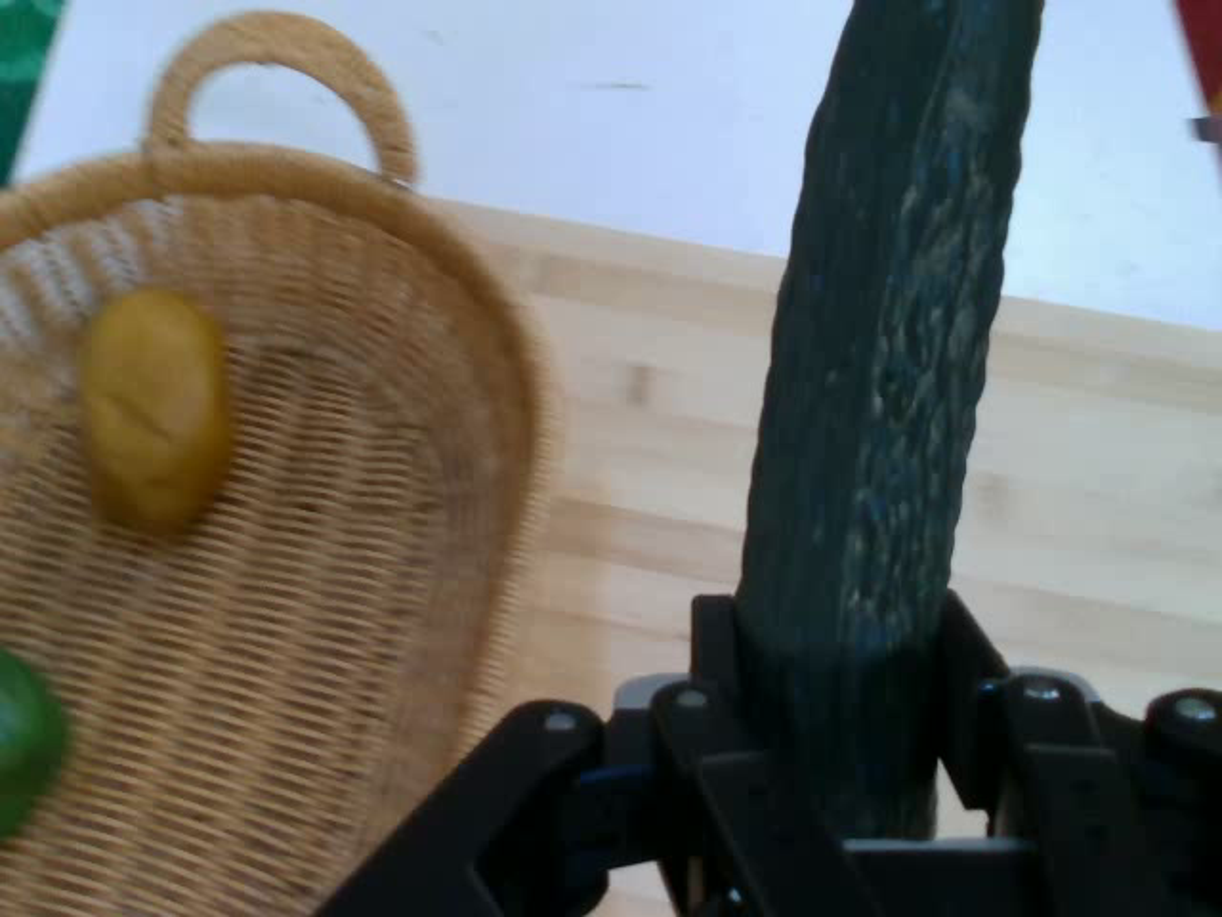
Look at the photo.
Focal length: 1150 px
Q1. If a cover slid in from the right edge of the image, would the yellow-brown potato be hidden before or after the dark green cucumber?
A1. After.

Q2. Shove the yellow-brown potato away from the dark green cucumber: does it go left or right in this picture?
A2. Left.

